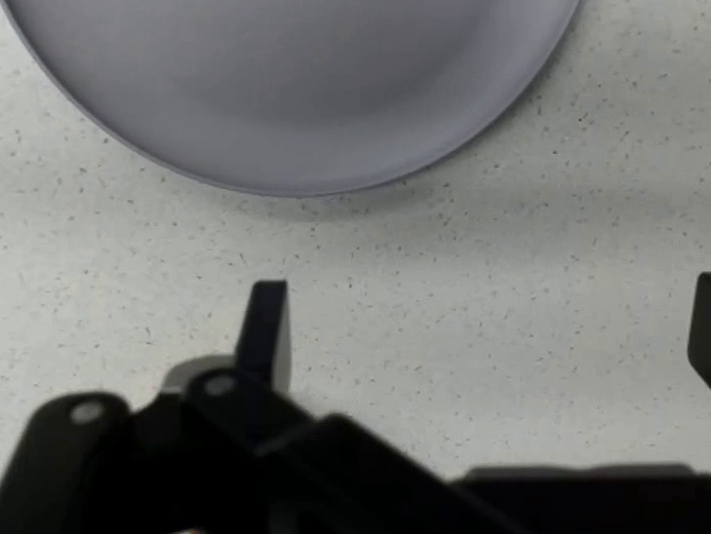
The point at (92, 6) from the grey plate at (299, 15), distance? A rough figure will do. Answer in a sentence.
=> The distance is about 0.09 m.
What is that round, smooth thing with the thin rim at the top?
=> It is a grey plate.
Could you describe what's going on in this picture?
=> A round grey plate sits at the top of the view, partly cut off by the edge of the photo, on a pale speckled surface. The black parts of a gripper reach in from the bottom and the right side. The plate looks empty in the part that can be seen.
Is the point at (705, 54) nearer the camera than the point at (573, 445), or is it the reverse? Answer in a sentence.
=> The point at (705, 54) is the nearer one.
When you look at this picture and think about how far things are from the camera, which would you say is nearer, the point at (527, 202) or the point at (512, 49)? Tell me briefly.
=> the point at (512, 49)
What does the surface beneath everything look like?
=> It is a pale, off-white surface scattered with small dark specks.
